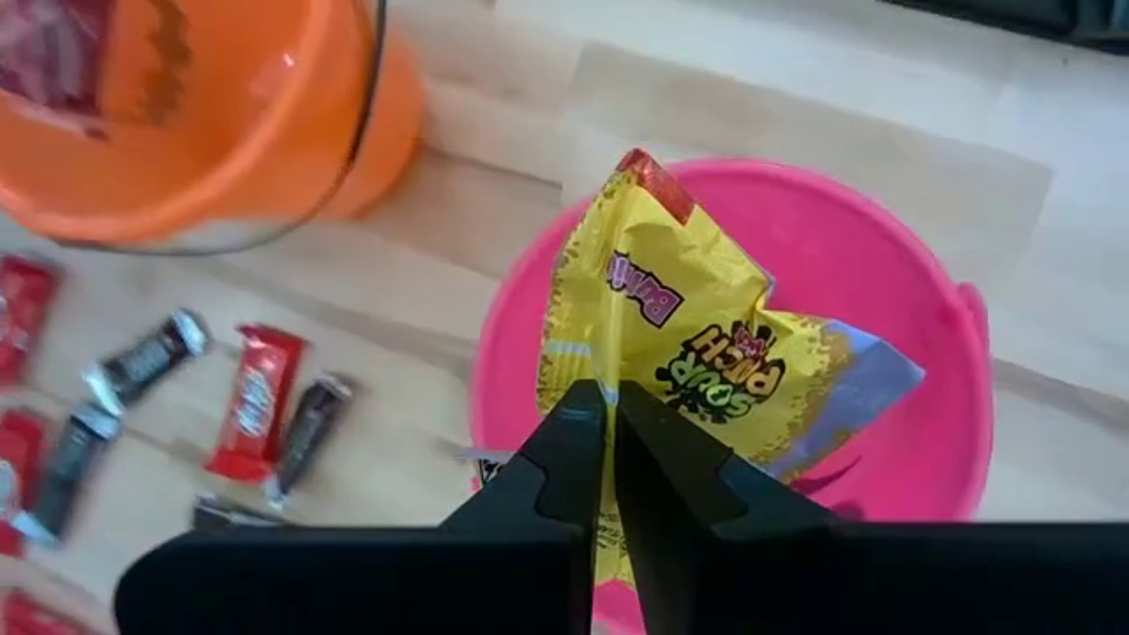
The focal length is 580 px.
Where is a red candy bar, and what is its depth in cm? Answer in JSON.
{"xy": [244, 455], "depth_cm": 31.8}
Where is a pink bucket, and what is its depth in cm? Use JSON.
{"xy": [852, 265], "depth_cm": 18.1}
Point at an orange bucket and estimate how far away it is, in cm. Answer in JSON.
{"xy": [198, 113], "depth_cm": 29.6}
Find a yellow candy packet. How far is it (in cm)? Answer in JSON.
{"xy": [778, 378], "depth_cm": 10.9}
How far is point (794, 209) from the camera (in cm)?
17.4
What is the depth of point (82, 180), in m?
0.220
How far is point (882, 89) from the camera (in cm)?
26.5
